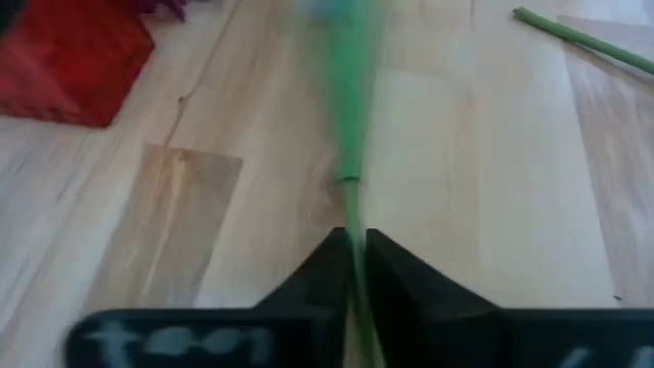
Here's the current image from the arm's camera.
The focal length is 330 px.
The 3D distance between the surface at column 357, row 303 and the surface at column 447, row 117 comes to 70 mm.
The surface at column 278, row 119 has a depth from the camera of 114 mm.
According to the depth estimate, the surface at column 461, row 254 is 96 mm from the camera.
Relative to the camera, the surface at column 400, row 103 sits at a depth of 118 mm.
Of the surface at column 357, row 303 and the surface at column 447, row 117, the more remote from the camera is the surface at column 447, row 117.
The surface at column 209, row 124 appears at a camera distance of 113 mm.
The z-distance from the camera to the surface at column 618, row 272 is 94 mm.
